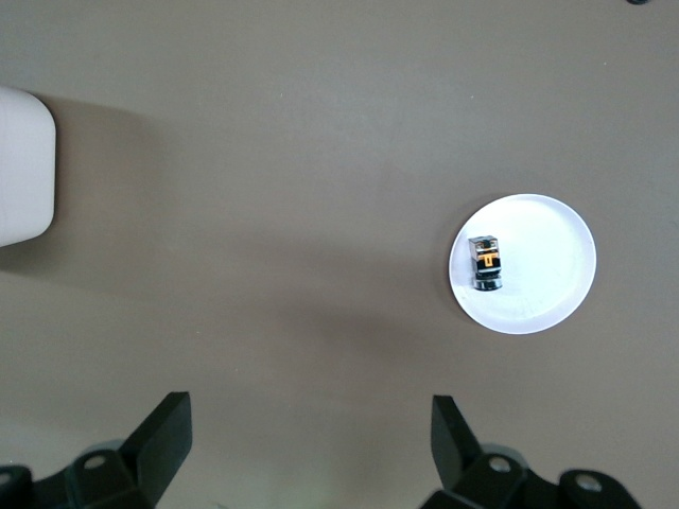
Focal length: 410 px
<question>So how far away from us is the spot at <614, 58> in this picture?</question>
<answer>Approximately 49.3 cm.</answer>
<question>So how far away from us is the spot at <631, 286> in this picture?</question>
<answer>Approximately 54.1 cm.</answer>
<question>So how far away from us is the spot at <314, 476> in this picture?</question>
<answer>Approximately 62.8 cm.</answer>
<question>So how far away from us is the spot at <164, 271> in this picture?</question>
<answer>Approximately 58.4 cm.</answer>
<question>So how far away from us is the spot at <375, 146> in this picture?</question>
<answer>Approximately 53.2 cm.</answer>
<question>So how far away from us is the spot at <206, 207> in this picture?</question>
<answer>Approximately 56.3 cm.</answer>
